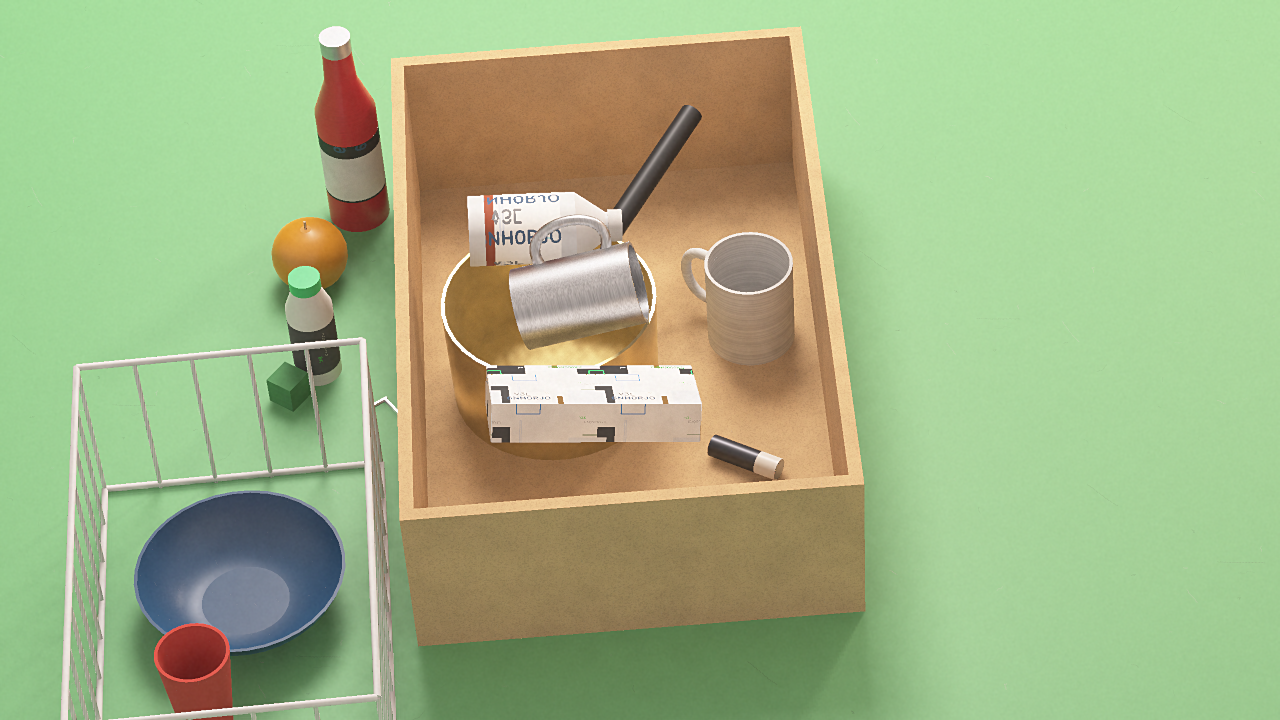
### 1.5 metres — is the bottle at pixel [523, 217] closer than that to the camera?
No.

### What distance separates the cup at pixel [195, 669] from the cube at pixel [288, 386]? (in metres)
Close to 0.36 metres.

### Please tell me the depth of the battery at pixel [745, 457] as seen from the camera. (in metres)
Estimated at 3.34 metres.

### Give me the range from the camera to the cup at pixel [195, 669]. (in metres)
I'd say 3.16 metres.

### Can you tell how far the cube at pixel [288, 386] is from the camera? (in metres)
It's about 3.42 metres away.

